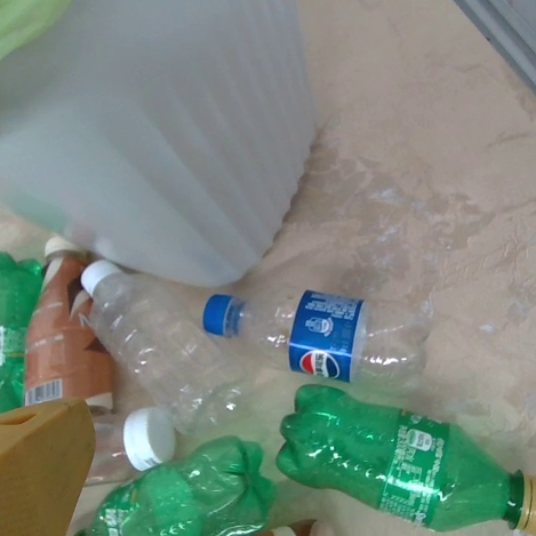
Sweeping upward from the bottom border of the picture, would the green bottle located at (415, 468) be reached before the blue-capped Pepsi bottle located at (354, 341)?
Yes.
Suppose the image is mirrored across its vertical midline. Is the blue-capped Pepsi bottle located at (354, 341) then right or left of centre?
Left.
